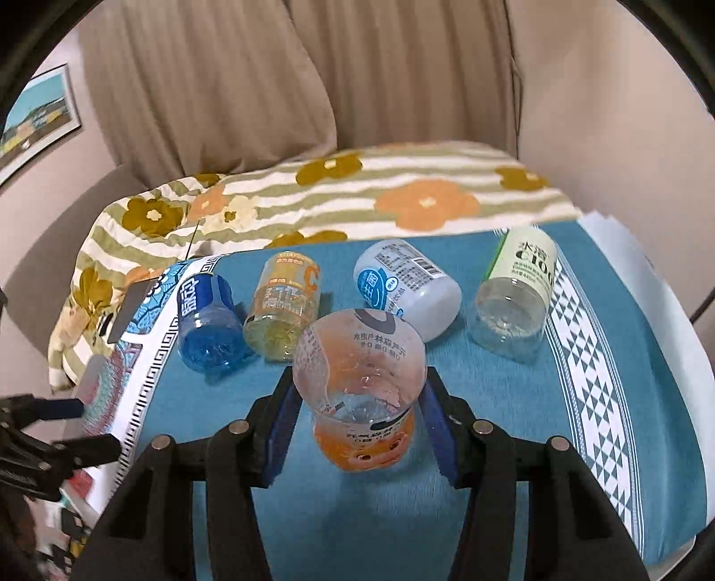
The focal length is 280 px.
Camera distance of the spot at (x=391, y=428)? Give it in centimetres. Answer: 10.4 cm
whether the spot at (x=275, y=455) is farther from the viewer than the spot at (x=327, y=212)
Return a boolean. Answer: False
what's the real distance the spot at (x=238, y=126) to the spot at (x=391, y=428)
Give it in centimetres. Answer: 148.9 cm
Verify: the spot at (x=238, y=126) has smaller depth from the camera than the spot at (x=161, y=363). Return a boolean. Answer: False
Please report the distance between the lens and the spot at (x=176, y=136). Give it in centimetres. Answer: 102.7 cm
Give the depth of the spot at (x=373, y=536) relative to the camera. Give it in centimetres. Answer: 13.0 cm
